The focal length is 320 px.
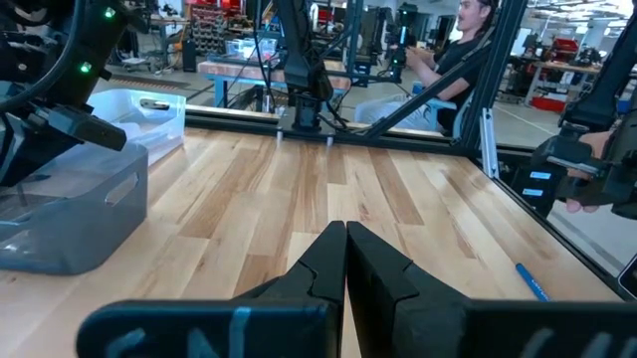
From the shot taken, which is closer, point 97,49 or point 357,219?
point 97,49

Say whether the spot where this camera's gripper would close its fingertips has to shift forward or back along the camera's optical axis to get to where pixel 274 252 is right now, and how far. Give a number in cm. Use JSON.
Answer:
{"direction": "forward", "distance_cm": 24.2}

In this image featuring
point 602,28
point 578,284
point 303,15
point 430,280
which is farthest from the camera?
point 602,28

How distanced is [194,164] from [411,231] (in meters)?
0.35

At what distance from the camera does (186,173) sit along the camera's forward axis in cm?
49.9

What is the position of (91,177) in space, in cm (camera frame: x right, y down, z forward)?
(-30.7, -0.6, 42.7)

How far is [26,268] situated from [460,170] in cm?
65.4

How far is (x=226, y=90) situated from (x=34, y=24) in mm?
1471

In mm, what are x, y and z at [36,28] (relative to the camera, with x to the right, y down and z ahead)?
(-260, -140, 293)

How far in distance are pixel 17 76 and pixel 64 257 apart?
16.9 centimetres

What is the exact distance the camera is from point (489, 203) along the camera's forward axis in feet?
1.71

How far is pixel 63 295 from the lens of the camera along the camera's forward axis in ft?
0.88

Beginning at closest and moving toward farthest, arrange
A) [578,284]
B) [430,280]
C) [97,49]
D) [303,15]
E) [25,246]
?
[430,280], [25,246], [97,49], [578,284], [303,15]

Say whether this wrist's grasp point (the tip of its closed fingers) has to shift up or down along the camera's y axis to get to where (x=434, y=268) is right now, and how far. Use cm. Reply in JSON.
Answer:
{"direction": "down", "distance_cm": 7.7}

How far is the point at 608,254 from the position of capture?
6.387 feet

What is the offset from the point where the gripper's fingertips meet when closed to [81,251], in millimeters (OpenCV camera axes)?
(-221, 42, 171)

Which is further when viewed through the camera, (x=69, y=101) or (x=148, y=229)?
(x=148, y=229)

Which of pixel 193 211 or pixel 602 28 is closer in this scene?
pixel 193 211

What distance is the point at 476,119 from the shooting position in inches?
26.56

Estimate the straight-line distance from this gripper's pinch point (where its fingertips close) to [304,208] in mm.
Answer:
333

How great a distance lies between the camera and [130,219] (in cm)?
34.2

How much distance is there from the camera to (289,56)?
2.030 ft

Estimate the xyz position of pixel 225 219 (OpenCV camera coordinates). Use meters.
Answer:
(-0.117, 0.046, 0.397)

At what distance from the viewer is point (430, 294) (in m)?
0.06

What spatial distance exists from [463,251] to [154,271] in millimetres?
342

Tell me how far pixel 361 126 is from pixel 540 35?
4.61 m

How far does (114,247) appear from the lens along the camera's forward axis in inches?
12.61
